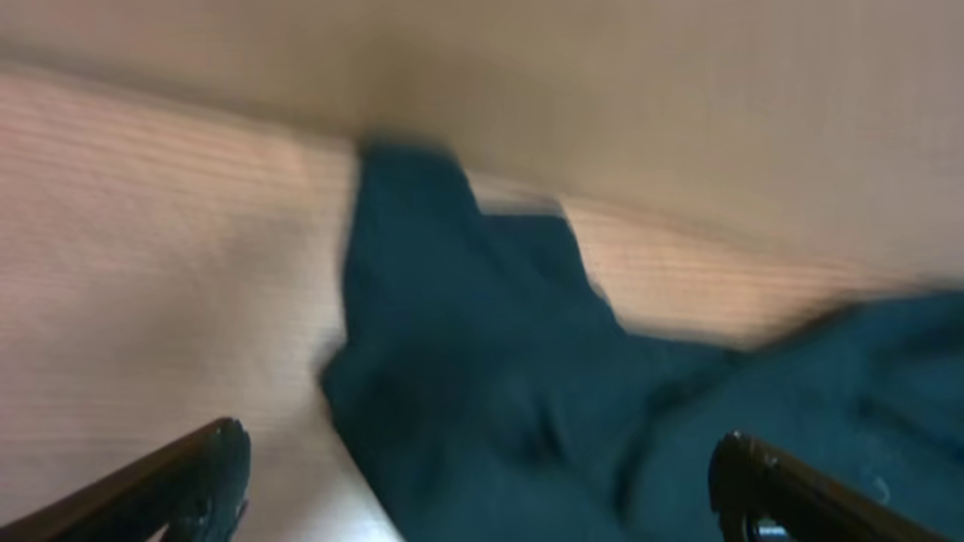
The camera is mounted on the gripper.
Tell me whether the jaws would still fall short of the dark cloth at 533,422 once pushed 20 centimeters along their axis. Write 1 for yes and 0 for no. 0
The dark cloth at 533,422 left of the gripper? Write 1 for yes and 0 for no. 0
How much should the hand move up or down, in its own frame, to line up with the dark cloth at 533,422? 12.7 centimeters down
